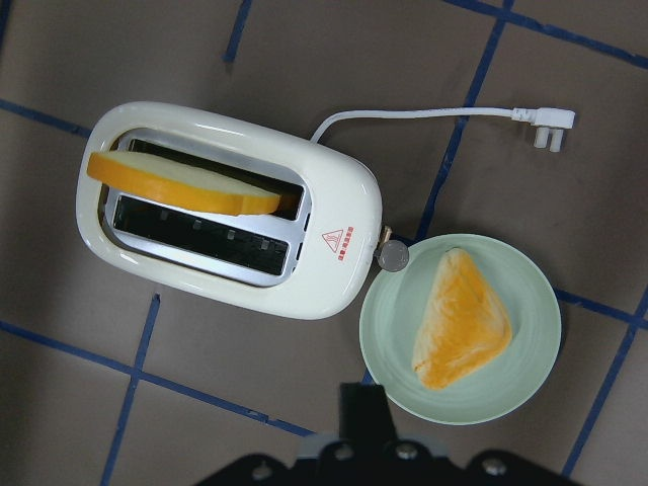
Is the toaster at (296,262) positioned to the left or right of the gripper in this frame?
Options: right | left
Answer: left
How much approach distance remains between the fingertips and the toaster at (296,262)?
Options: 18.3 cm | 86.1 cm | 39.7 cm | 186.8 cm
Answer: 18.3 cm
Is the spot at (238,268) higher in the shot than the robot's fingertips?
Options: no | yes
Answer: yes
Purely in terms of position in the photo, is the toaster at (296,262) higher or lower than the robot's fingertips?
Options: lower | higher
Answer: higher
